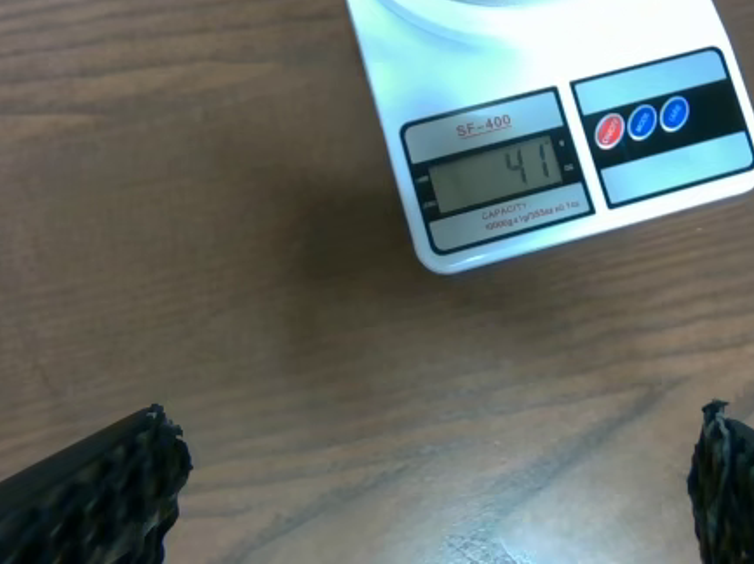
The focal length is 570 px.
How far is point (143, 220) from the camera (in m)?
0.238
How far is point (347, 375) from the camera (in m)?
0.225
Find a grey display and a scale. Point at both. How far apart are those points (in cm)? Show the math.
Grey display: at (483, 178), depth ≈ 22.6 cm
Scale: at (568, 119), depth ≈ 23.0 cm
Offset across the image ≈ 4.3 cm
Depth offset = 23.0 - 22.6 = 0.4 cm
Total distance = sqrt(offset across the image^2 + depth offset^2) = sqrt(4.3^2 + 0.4^2) = 4.3 cm
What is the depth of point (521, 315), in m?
0.231
